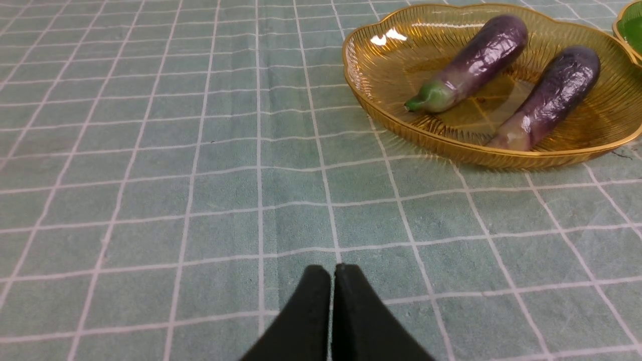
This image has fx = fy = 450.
Q1. Is it the case that point (237, 146) lies farther from the camera than point (177, 206)? True or false?
A1. True

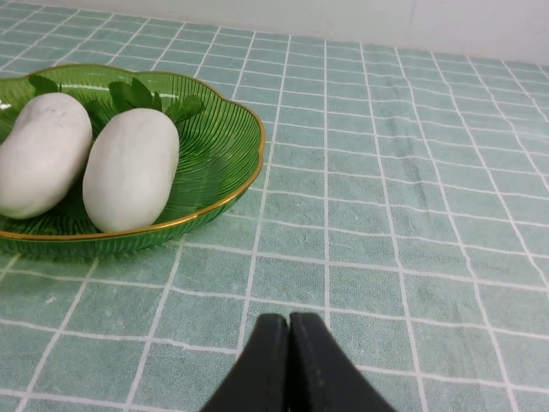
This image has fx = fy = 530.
Q2. Is it the case that point (391, 133) lies farther from the camera than the green plate at (236, 187)? True or false?
A2. True

